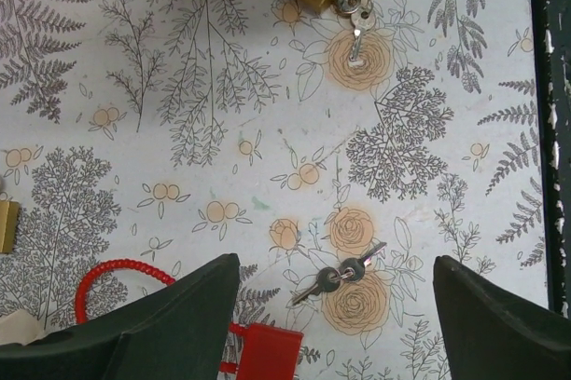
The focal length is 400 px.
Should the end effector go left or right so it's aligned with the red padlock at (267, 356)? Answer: Left
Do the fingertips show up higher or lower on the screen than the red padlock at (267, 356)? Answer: Higher
